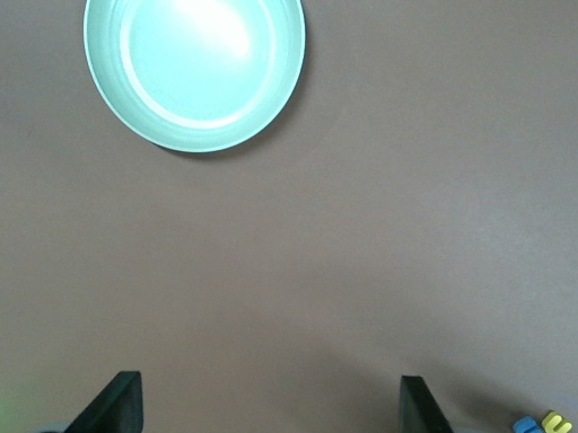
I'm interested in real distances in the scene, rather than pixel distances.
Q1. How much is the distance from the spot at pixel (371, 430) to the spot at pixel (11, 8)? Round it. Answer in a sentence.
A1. distance from the spot at pixel (371, 430) to the spot at pixel (11, 8) is roughly 22 inches

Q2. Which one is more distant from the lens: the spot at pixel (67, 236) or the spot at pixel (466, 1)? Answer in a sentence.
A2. Of the spot at pixel (67, 236) and the spot at pixel (466, 1), the one farther from the camera is the spot at pixel (67, 236).

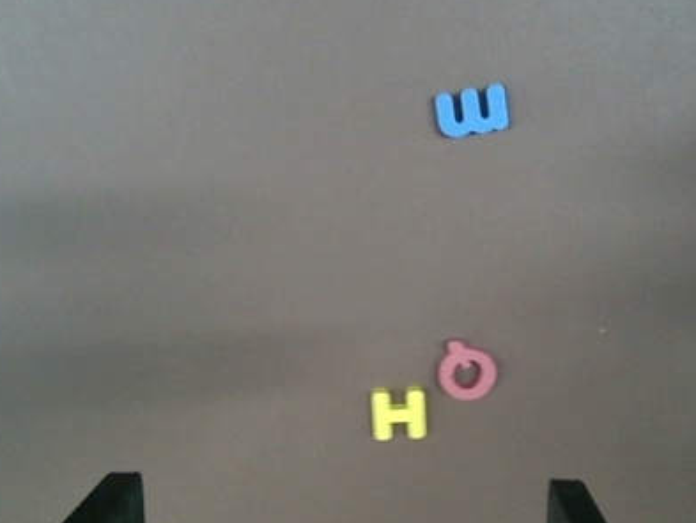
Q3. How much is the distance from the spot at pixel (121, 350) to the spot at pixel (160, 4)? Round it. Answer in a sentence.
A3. distance from the spot at pixel (121, 350) to the spot at pixel (160, 4) is roughly 8 inches

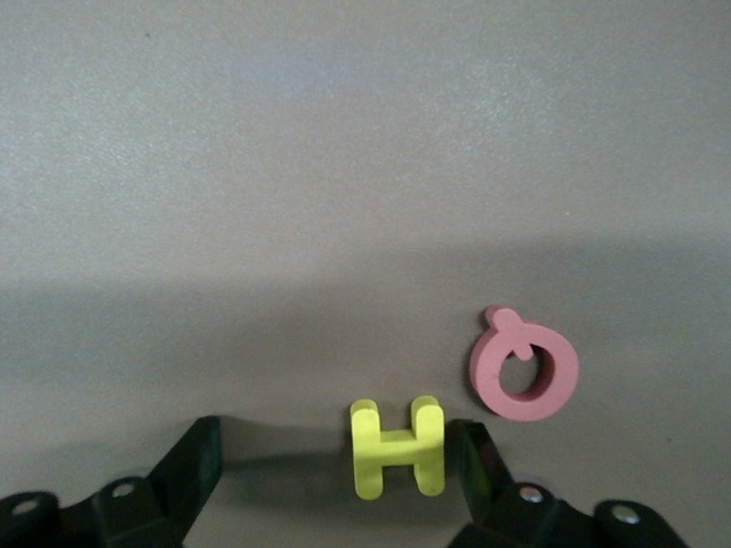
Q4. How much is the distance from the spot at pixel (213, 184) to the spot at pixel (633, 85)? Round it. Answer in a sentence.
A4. distance from the spot at pixel (213, 184) to the spot at pixel (633, 85) is roughly 5 inches

